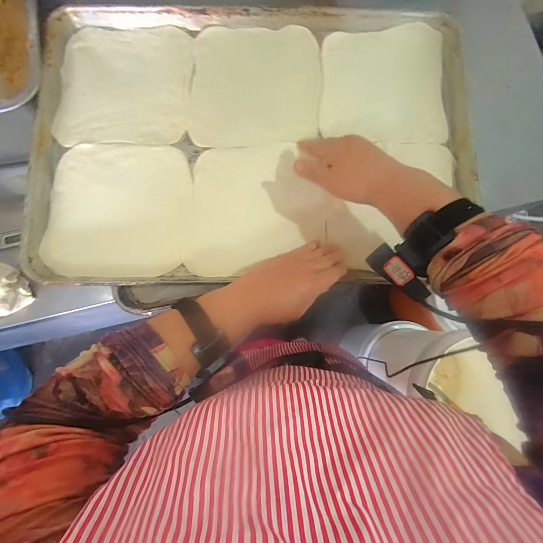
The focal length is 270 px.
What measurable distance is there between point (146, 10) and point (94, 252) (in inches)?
14.25

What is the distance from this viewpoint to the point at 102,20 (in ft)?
1.343

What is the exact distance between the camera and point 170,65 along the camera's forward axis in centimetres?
40.5

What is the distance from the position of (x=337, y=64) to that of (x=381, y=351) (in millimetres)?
762

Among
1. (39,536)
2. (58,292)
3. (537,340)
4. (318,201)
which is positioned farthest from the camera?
(58,292)

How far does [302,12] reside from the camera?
1.335 feet

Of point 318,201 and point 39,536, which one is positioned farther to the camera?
point 318,201

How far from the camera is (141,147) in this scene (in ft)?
1.284

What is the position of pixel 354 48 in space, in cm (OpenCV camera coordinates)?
(12.5, -33.5, 41.1)

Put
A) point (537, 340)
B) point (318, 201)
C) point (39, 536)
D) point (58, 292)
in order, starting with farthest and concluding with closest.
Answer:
point (58, 292) > point (318, 201) > point (537, 340) > point (39, 536)

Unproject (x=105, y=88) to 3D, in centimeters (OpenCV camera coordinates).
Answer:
(-24.2, -26.7, 40.0)

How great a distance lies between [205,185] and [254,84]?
173 millimetres

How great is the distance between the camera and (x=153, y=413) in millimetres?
254

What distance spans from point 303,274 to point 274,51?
0.352 meters

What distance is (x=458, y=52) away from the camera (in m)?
0.403

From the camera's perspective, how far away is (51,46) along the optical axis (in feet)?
1.299

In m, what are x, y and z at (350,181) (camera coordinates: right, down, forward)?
(0.083, -0.094, 0.288)

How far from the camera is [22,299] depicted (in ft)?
1.512

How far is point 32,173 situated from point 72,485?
378 millimetres

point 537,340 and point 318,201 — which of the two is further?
point 318,201

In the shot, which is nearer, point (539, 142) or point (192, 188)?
point (192, 188)

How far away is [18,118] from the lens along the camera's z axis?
0.477m

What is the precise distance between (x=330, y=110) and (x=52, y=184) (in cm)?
41.2
